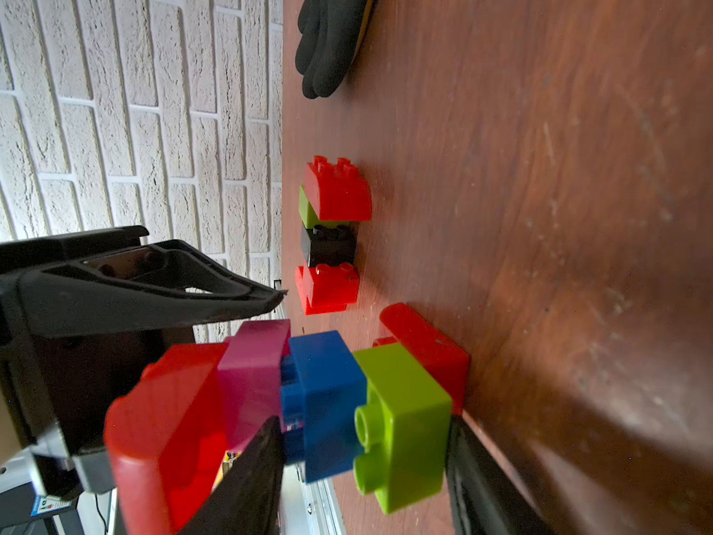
**Question:** Need the left-right offset of the black glove seen at column 333, row 21 wrt the fingertips. (in centimetres) Format: JSON Use signs: + is right.
**Answer:** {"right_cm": -1.9}

**Question:** Figure out the distance from the fingertips to the lego seen at column 403, row 417. (in centimetres) Format: JSON
**Answer:** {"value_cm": 2.5}

**Question:** Find the left/right offset of the lime green brick seen at column 306, row 210 relative to the tips of the gripper. (in centimetres) Format: JSON Positive means right.
**Answer:** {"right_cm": -4.2}

**Question:** If we only count the gripper's forward direction, how far is the black glove seen at column 333, row 21 from the fingertips (centimetres)? Format: JSON
**Answer:** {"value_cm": 13.0}

